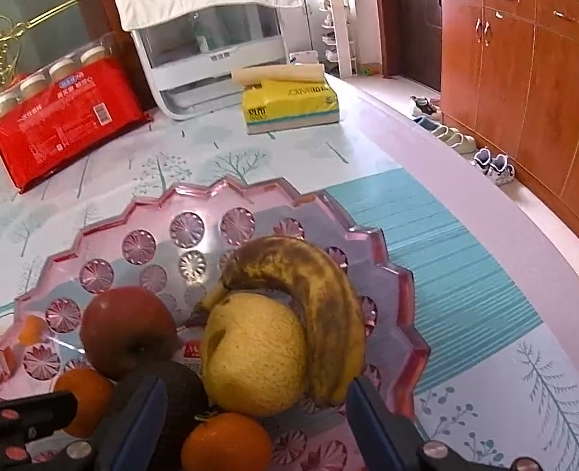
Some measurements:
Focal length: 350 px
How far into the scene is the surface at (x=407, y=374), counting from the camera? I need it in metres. 0.133 metres
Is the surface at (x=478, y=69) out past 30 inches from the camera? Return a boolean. true
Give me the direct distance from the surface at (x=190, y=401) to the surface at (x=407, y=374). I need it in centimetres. 10.8 centimetres
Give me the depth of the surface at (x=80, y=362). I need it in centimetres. 20.1 centimetres
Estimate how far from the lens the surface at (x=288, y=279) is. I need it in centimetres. 19.5 centimetres
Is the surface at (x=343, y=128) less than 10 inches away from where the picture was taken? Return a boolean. false
